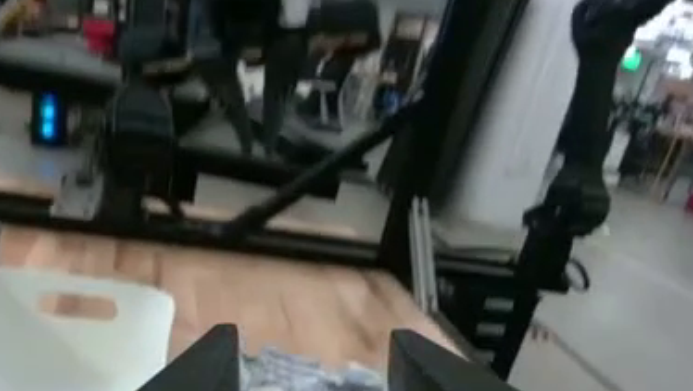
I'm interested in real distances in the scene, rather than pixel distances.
The distance of the spot at 236,377 from the spot at 549,260 is about 854 millimeters.
The distance of the spot at 117,360 from the spot at 523,123 is about 3667 millimeters.
The distance of the spot at 662,149 from the spot at 36,334 is about 4833 millimeters.
From where the picture was taken, the spot at 36,334 is about 411 millimeters away.
The distance between the camera and the spot at 117,360 comes out to 424 millimeters.
The spot at 523,123 appears at a camera distance of 3839 millimeters.
The spot at 662,149 lies at roughly 4571 millimeters from the camera.
Checking the spot at 138,277 against the spot at 549,260, the farther from the camera turns out to be the spot at 549,260.
